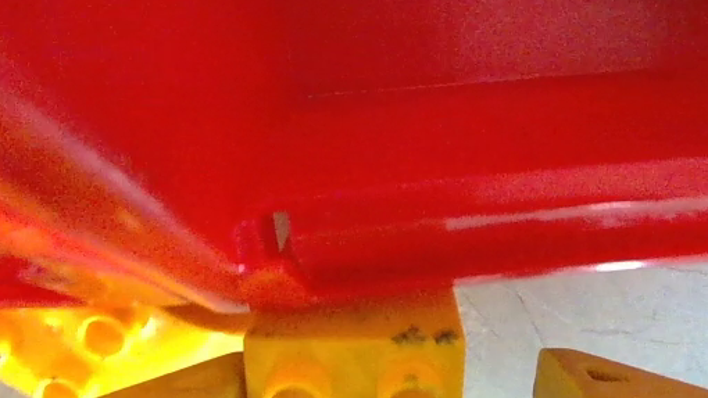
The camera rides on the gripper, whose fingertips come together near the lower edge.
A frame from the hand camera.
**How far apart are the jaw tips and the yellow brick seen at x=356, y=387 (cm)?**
1.7 cm

